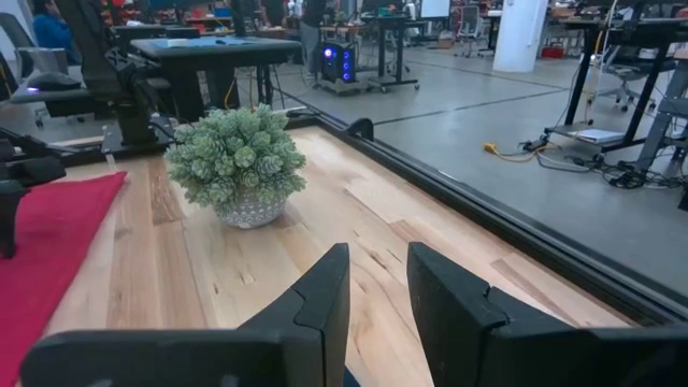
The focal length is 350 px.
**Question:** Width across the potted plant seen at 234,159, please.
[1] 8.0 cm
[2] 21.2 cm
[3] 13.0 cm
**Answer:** 3

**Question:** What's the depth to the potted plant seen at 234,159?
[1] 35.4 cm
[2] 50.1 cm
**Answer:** 1

